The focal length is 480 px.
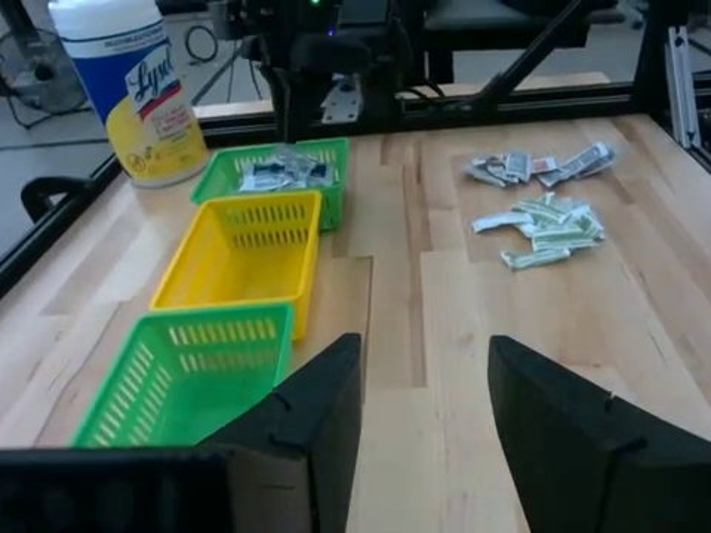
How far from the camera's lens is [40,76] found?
355.8cm

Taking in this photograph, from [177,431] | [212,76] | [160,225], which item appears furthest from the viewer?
[212,76]

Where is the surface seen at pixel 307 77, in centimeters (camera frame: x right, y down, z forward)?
(-4.6, -18.1, 46.4)

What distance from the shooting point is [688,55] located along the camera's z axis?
0.553m

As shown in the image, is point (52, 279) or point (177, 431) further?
point (52, 279)

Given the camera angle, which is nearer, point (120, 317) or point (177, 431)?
point (177, 431)

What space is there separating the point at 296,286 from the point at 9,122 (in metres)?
4.166

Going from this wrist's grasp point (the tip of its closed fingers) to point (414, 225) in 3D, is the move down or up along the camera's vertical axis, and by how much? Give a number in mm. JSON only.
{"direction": "up", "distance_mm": 62}

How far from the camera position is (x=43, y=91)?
355.0cm

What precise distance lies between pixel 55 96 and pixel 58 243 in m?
3.715

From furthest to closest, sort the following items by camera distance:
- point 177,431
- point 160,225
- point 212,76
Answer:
1. point 212,76
2. point 160,225
3. point 177,431

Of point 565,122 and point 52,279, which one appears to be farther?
point 565,122

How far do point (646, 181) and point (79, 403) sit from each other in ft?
1.875

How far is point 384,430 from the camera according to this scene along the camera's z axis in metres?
0.312

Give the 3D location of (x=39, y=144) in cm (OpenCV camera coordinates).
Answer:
(-205.2, -79.5, 322.3)

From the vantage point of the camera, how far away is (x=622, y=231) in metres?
0.437

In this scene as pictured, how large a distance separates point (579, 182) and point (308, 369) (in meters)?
0.510

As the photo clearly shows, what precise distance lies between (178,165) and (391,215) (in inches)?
11.56

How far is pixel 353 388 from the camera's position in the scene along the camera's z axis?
0.298 ft

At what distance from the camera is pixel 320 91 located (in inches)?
18.79

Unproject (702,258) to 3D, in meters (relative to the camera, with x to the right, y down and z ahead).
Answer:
(0.302, -0.007, 0.396)

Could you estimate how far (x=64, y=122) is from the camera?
3.502 m

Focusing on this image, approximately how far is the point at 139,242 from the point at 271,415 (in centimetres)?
51.3

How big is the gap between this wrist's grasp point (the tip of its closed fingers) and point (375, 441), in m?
0.219

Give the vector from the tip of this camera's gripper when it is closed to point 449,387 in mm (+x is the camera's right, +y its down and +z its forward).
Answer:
(49, 64, 223)

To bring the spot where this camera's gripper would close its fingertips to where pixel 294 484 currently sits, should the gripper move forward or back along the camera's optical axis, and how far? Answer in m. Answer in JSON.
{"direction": "back", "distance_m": 0.053}

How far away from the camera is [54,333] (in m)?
0.430
